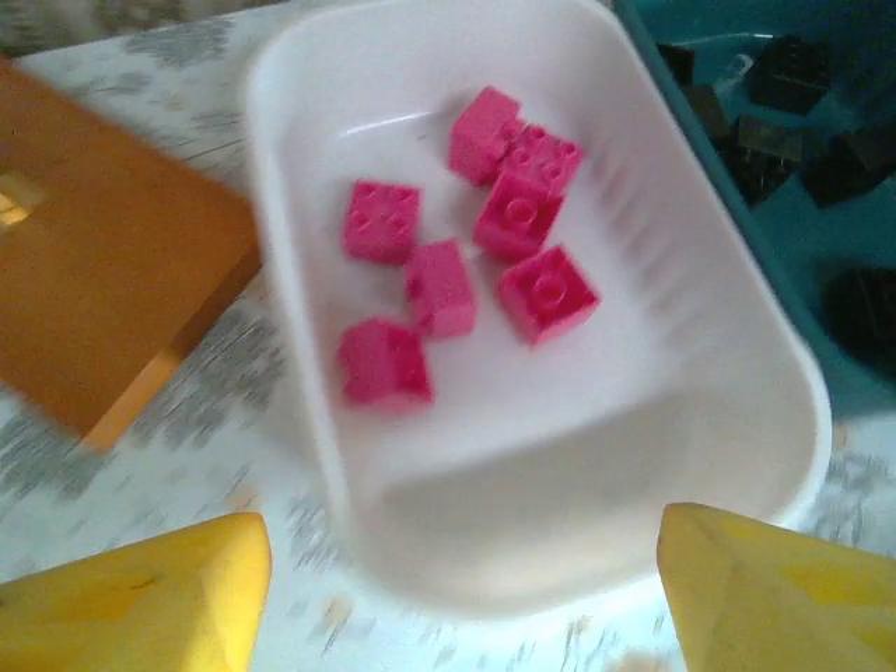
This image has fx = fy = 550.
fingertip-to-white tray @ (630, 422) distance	15.7 centimeters
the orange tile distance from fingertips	21.3 centimeters
